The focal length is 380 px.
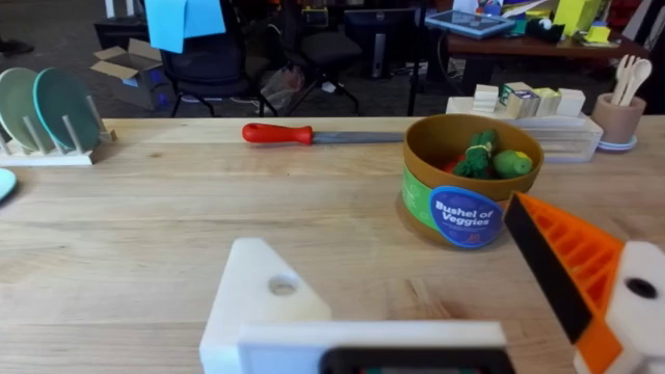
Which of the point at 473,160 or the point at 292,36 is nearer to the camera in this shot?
the point at 473,160

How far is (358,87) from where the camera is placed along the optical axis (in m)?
3.101

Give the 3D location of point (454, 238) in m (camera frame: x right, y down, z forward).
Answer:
(0.128, 0.049, 0.388)

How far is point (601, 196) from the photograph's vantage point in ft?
1.562

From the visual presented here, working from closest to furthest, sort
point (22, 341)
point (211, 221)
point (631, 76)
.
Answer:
point (22, 341) → point (211, 221) → point (631, 76)

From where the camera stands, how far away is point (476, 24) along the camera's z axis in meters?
1.556

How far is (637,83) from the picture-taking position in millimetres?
545

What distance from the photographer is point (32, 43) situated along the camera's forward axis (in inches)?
162.74

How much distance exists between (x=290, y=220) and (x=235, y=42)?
1.575 meters

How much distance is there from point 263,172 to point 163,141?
19.1 centimetres

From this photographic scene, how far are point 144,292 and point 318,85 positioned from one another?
277.5cm

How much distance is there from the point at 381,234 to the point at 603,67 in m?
3.507

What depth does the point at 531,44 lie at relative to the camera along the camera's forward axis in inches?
55.16

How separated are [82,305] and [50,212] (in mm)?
173

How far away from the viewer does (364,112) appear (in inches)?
107.25

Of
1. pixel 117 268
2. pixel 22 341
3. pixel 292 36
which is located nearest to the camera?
pixel 22 341

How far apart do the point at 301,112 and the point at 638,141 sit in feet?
7.317

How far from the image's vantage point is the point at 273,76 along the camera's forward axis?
9.258ft

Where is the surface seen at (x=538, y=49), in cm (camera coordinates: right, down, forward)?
(75.9, -51.4, 137.3)

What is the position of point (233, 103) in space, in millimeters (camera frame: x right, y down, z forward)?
(-700, -636, 2750)

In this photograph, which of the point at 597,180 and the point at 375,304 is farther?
the point at 597,180

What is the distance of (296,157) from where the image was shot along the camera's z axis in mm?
554

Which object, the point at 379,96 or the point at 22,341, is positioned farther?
the point at 379,96
